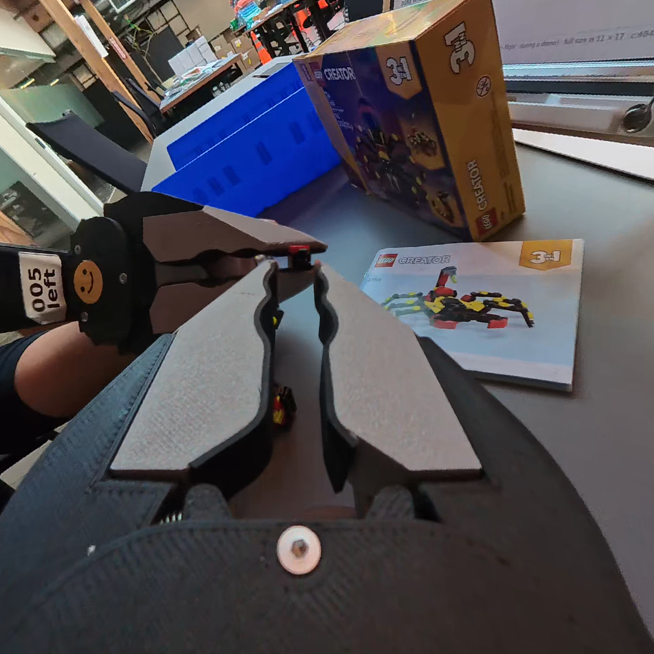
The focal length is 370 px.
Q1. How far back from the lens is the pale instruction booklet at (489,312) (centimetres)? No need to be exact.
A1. ~22 cm

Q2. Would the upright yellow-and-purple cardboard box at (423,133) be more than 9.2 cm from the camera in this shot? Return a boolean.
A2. true

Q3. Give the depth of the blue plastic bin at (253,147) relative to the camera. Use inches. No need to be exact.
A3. ~16 in

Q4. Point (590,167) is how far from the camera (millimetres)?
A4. ~267 mm

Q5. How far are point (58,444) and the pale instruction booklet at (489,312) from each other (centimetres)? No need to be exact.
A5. ~22 cm

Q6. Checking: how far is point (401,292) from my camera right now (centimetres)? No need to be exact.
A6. ~26 cm

